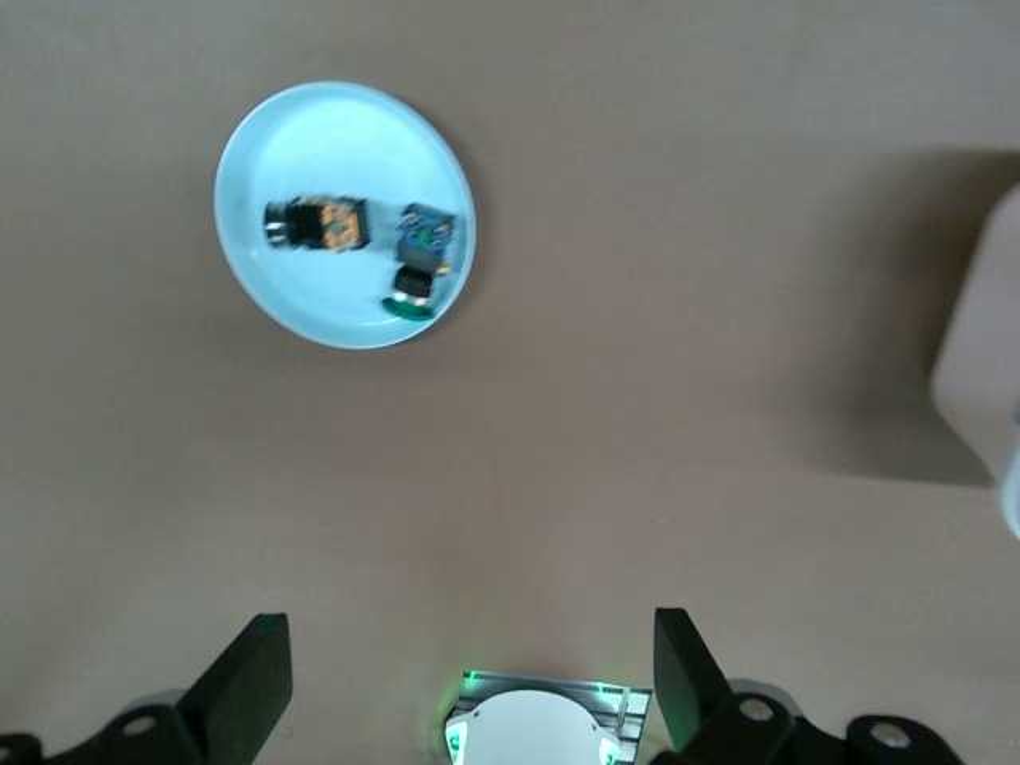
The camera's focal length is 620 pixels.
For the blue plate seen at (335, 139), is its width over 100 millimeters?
yep

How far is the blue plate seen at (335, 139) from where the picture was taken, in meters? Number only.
0.427

